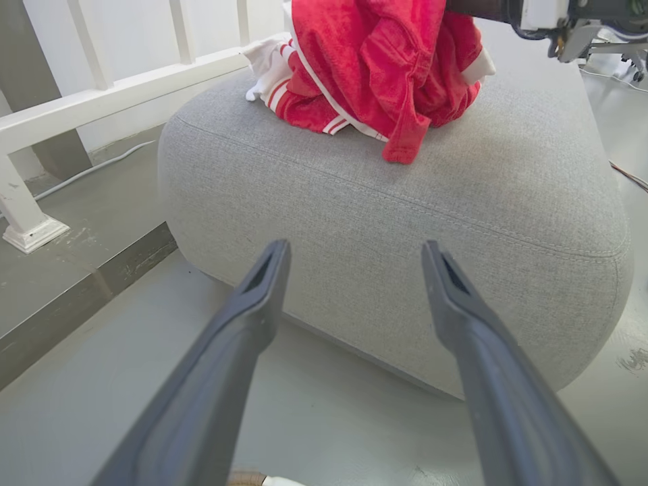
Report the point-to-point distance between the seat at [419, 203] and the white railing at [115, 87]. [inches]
23.6 in

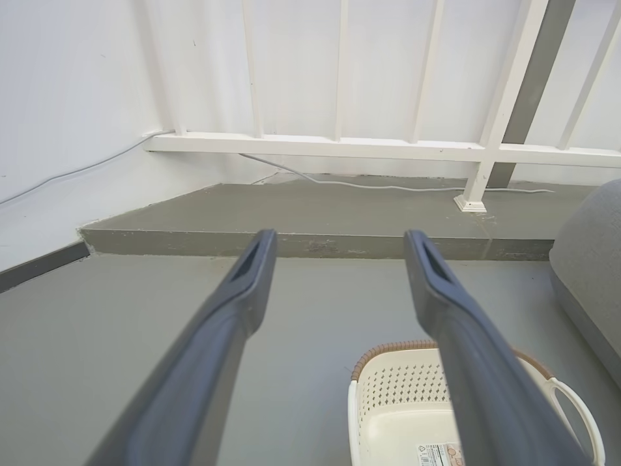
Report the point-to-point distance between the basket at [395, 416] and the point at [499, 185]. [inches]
33.7 in

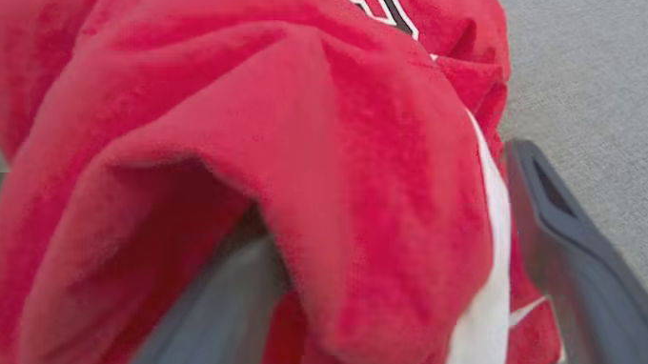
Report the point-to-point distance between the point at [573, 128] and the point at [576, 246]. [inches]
5.9 in

